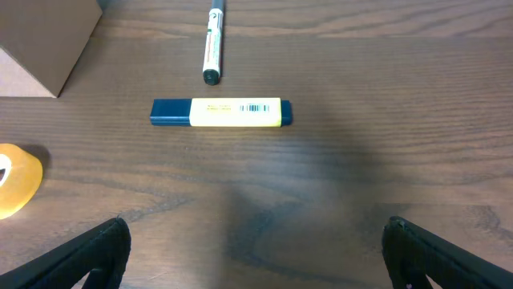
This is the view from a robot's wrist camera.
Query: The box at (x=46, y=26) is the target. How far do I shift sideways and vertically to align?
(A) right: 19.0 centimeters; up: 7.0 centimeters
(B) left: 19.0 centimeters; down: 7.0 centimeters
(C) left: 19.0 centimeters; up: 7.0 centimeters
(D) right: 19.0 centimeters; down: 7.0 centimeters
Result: C
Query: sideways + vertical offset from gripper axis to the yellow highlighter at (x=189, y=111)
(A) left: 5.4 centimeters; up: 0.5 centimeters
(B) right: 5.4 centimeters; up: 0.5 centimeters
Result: A
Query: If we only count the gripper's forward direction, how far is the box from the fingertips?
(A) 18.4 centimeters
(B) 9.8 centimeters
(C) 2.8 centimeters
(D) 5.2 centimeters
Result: A
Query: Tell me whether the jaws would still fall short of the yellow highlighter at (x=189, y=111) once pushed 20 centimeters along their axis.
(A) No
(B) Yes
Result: A
